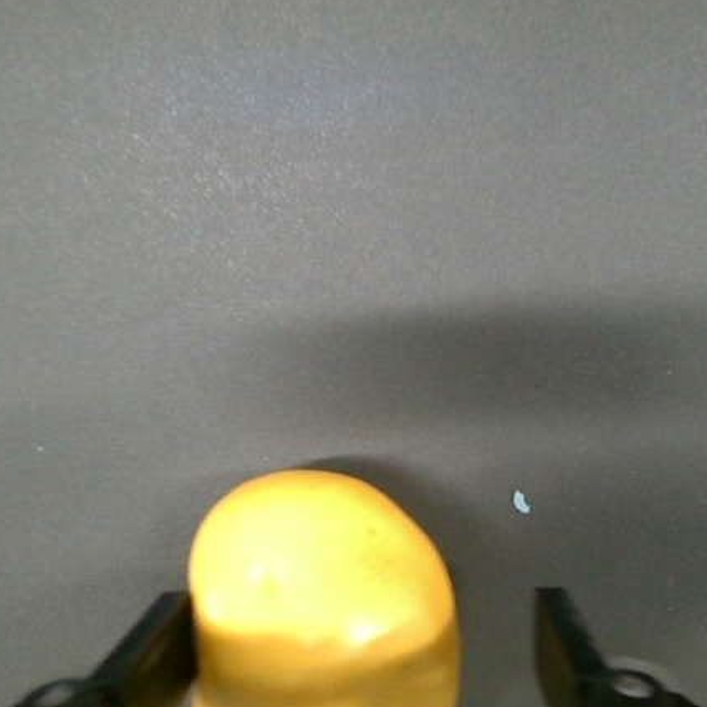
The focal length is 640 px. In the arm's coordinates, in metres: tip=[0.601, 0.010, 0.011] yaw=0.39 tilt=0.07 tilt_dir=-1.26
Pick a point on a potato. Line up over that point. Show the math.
Potato: at (323, 630)
Where the gripper would land: (367, 637)
Gap right in the picture: about -0.006 m
Gap up in the picture: about 0.021 m
Picture right, in the arm's axes = (cos(yaw), sin(yaw)) = (cos(0.39), sin(0.39)) = (0.925, 0.380)
Picture up, in the arm's axes = (-sin(yaw), cos(yaw)) = (-0.380, 0.925)
Move = gap right * picture right + gap up * picture up = -0.006 * (0.925, 0.380) + 0.021 * (-0.380, 0.925) = (-0.014, 0.017) m
Target = tip + move = (0.601, 0.010) + (-0.014, 0.017) = (0.587, 0.027) m
Distance to move = sqrt((-0.014)^2 + 0.017^2) = 0.022 m
Lined up to begin with (within 0.02 m)? 0.022 >= 0.02, so no
